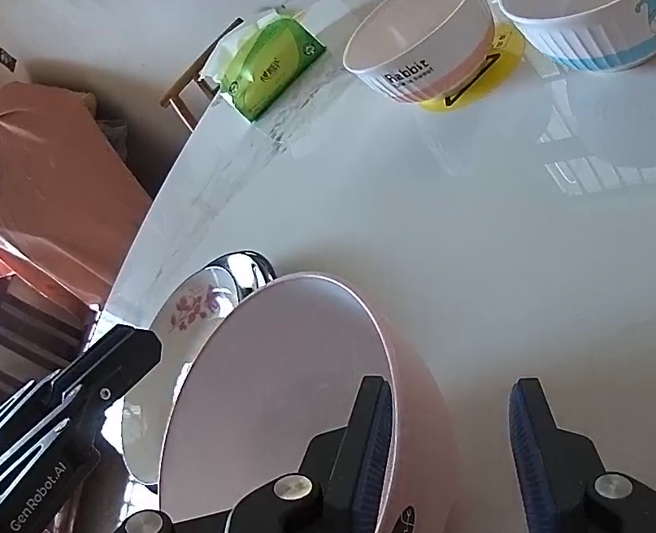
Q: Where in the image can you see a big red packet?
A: not in frame
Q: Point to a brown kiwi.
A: no brown kiwi in view
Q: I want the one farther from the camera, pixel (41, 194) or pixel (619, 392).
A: pixel (41, 194)
